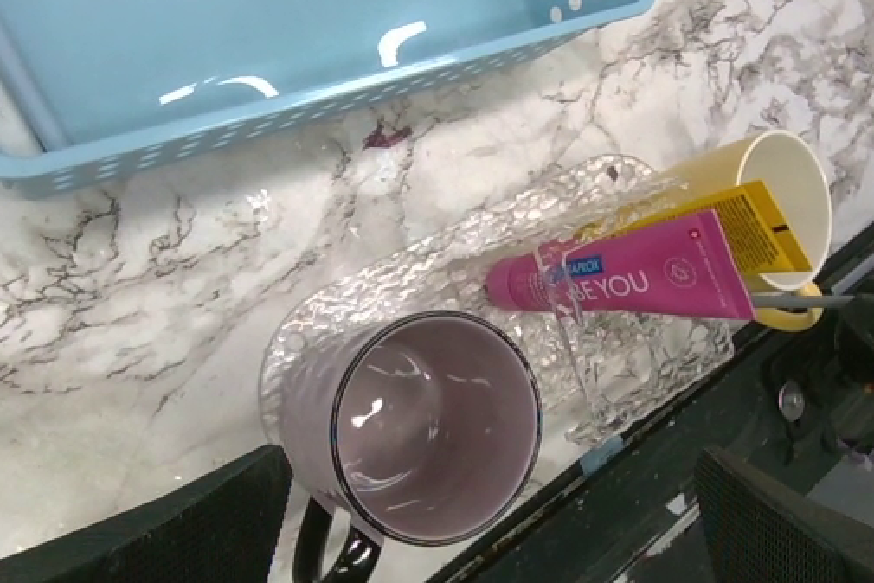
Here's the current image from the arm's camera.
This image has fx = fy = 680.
Question: Nearer to the end effector: the pink toothpaste tube at <672, 269> or the yellow mug at <779, 160>? Reply in plain English.
Answer: Comparing the yellow mug at <779, 160> with the pink toothpaste tube at <672, 269>, the fingertips are nearer to the pink toothpaste tube.

Question: How much do the fingers need to go left or right to get in line with the purple mug at <409, 416>? Round it. Reply in plain English.
Answer: The horizontal offset in the image from the tool tip to the purple mug at <409, 416> is 5 cm to the left.

Question: How far forward is the tray at <137, 61>, measured from the fingertips along where the gripper points? Round it. Reply in plain English.
Answer: Along the tool axis, the tray at <137, 61> sits beyond the tool tip by 19 cm.

